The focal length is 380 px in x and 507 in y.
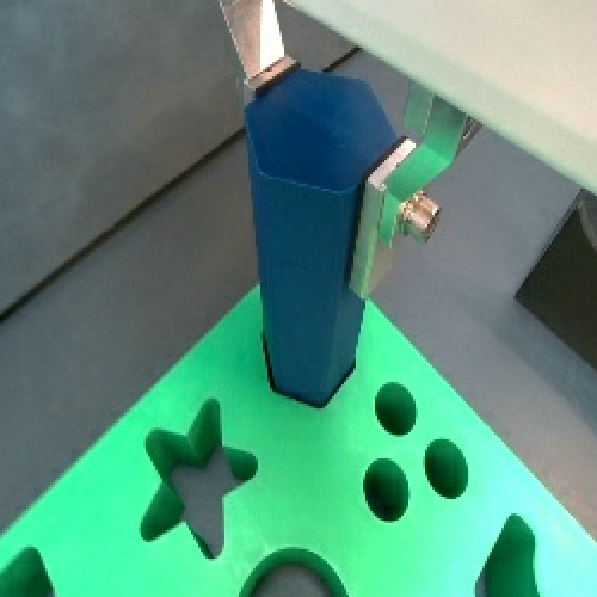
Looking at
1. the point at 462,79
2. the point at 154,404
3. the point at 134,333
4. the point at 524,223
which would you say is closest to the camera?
the point at 462,79

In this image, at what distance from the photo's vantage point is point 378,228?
11.3 centimetres

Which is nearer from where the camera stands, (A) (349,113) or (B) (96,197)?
(A) (349,113)

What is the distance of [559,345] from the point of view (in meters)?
0.271

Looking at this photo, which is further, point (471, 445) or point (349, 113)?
point (471, 445)

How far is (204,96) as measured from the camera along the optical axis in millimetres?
316

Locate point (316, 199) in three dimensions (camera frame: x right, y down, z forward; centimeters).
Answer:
(0.5, -2.2, 10.9)

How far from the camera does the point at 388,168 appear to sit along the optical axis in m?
0.111

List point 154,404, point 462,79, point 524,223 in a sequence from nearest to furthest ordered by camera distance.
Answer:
1. point 462,79
2. point 154,404
3. point 524,223

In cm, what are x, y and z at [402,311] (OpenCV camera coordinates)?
(7.7, 0.7, 27.8)

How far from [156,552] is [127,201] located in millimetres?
205

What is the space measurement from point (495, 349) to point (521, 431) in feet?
0.147

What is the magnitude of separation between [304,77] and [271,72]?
1.3cm

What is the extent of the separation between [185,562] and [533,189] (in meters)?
0.354

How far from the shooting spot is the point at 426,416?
19.3 cm

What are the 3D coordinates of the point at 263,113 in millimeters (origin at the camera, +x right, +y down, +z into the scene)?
(-12, -46, 125)

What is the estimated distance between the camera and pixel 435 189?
1.088ft

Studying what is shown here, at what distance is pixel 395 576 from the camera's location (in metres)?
0.163

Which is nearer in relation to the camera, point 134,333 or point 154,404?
point 154,404

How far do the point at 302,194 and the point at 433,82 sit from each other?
0.043 meters

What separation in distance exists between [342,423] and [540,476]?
0.140m

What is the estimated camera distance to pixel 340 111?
127 millimetres

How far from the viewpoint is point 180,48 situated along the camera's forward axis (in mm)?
301
